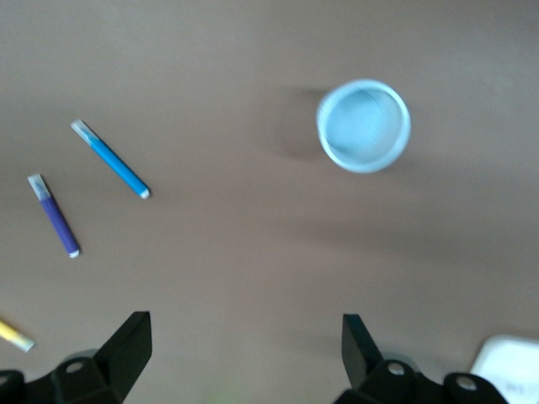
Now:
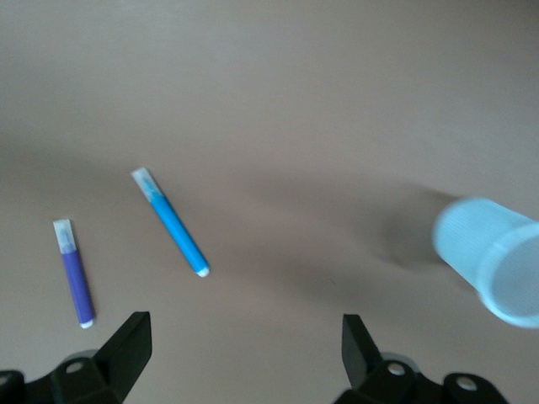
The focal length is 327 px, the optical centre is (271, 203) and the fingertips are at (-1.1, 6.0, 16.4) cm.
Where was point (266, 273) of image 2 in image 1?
[193, 186]
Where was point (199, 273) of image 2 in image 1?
[141, 196]
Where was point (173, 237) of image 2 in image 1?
[114, 170]
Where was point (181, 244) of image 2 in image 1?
[121, 174]
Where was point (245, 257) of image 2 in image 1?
[173, 176]
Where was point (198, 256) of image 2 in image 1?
[138, 182]
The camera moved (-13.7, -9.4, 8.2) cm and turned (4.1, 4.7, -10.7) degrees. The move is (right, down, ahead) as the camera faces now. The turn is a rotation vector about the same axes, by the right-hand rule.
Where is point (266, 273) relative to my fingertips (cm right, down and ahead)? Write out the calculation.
Same point in image 1: (193, 186)
Lens distortion: small
Without the rotation = (193, 186) rotated by (-4.1, -4.7, 10.7) degrees = (167, 192)
Shift in x = 167 − 266 = -99 px
Pixels from centre = 167 − 271 = -104 px
Depth = (focal length × move right − pixels from centre × move ahead) ÷ shift = (327 × (-13.7) − (-104) × 8.2) ÷ (-99) = (-4479.9 − (-852.8)) ÷ (-99) = -3627.1 ÷ (-99) = 36.6 cm
Right of the camera = (x − centre x) × depth ÷ focal length = (266 − 271) × 36.6 ÷ 327 = -0.6 cm
Down from the camera = (y − centre y) × depth ÷ focal length = (273 − 203) × 36.6 ÷ 327 = 7.8 cm
From the fingertips = (right, down, depth) − fingertips = (-0.6, 7.8, 36.6) − (-1.1, 6.0, 16.4) = (0.5, 1.8, 20.2) cm
Between the fingers? no
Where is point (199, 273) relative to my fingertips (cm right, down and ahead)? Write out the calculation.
Same point in image 1: (141, 196)
Lens distortion: small
Without the rotation = (141, 196) rotated by (-4.1, -4.7, 10.7) degrees = (111, 192)
Shift in x = 111 − 199 = -88 px
Pixels from centre = 111 − 271 = -160 px
Depth = (focal length × move right − pixels from centre × move ahead) ÷ shift = (327 × (-13.7) − (-160) × 8.2) ÷ (-88) = (-4479.9 − (-1312)) ÷ (-88) = -3167.9 ÷ (-88) = 36.0 cm
Right of the camera = (x − centre x) × depth ÷ focal length = (199 − 271) × 36.0 ÷ 327 = -7.9 cm
Down from the camera = (y − centre y) × depth ÷ focal length = (273 − 203) × 36.0 ÷ 327 = 7.7 cm
From the fingertips = (right, down, depth) − fingertips = (-7.9, 7.7, 36.0) − (-1.1, 6.0, 16.4) = (-6.8, 1.7, 19.6) cm
Between the fingers? no
